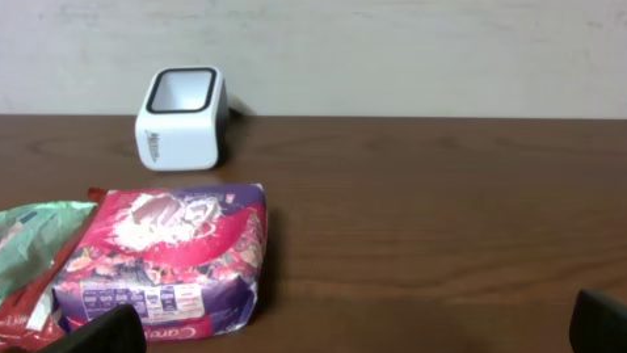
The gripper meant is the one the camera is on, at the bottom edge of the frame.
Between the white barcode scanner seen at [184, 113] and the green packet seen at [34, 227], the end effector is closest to the green packet.
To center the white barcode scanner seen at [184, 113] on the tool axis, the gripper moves 18.1 cm left and 5.4 cm down.
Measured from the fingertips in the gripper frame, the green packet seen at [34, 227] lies 24.8 cm left, 9.9 cm down and 21.3 cm forward.
